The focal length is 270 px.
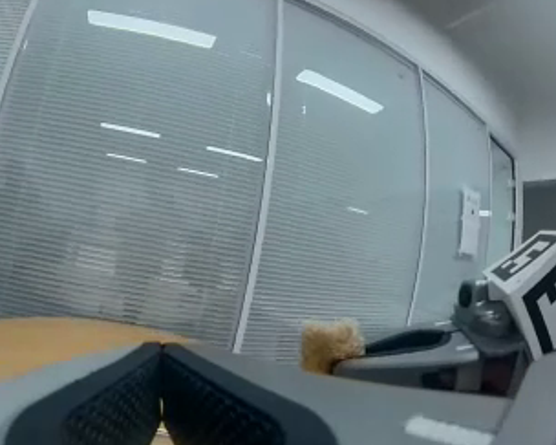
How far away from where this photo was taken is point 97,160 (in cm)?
82.6

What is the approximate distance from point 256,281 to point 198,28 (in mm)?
1126

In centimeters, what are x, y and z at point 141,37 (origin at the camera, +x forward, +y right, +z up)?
(90.6, -49.8, 78.0)

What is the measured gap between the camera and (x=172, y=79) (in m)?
0.975

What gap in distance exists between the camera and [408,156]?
5.578ft

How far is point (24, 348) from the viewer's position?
17.39 inches

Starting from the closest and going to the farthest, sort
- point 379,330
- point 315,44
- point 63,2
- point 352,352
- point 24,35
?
point 352,352
point 24,35
point 63,2
point 315,44
point 379,330

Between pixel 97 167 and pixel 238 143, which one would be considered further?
pixel 238 143

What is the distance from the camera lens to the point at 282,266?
1212 mm

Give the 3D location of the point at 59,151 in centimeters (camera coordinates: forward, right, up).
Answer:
(74.8, -75.5, 26.3)

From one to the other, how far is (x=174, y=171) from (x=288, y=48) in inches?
33.41

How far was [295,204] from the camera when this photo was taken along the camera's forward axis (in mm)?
1246

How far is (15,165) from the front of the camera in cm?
66.0

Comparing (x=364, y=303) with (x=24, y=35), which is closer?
(x=24, y=35)

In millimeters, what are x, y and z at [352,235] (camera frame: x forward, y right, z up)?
(1425, 359, -62)

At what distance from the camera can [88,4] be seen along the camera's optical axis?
779 mm

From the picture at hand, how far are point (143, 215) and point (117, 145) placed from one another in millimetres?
284

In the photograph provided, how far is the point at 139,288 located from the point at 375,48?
1.879 m

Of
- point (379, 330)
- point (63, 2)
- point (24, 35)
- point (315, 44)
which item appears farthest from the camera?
point (379, 330)

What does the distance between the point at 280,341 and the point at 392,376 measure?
1114 mm

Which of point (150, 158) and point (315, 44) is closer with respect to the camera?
point (150, 158)

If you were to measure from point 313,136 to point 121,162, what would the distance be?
34.10 inches

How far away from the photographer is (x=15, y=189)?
0.663m
